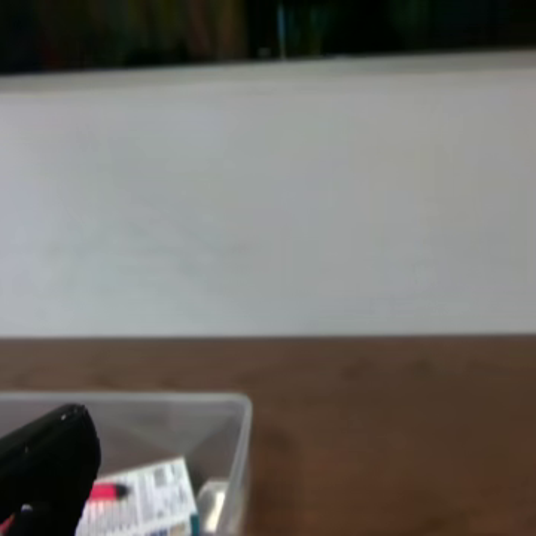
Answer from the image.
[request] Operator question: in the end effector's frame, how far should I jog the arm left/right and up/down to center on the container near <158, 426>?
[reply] left by 15 centimeters, then down by 25 centimeters
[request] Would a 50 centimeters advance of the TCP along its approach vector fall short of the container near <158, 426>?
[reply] no
